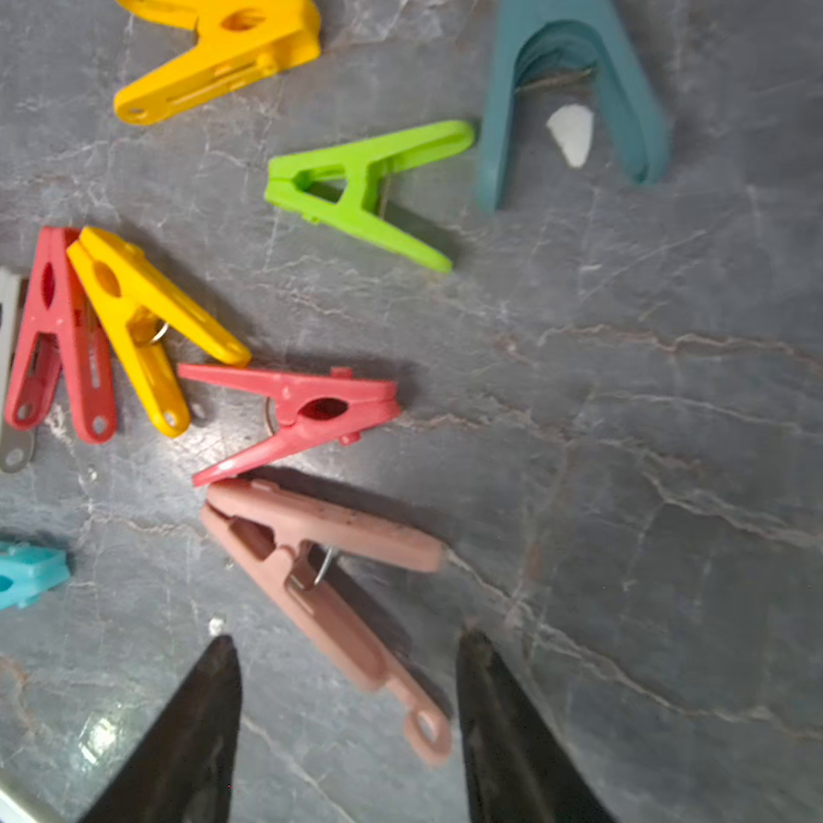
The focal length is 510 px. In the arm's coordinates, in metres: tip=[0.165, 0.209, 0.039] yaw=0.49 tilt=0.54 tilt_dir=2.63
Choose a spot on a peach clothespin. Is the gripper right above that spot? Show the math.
Peach clothespin: at (265, 523)
Going straight down, the gripper lands at: (378, 599)
Gap right in the picture ≈ -0.024 m
Gap up in the picture ≈ 0.019 m
Picture right, in the arm's axes = (cos(yaw), sin(yaw)) = (cos(0.49), sin(0.49)) = (0.882, 0.471)
Picture up, in the arm's axes = (-sin(yaw), cos(yaw)) = (-0.471, 0.882)
Move = gap right · picture right + gap up · picture up = -0.024 · (0.882, 0.471) + 0.019 · (-0.471, 0.882) = (-0.030, 0.005) m
Target = tip + move = (0.165, 0.209) + (-0.030, 0.005) = (0.135, 0.214) m
Distance to move = √((-0.030)² + 0.005²) = 0.030 m
Lined up (within 0.02 m)? 0.030 ≥ 0.02, so no
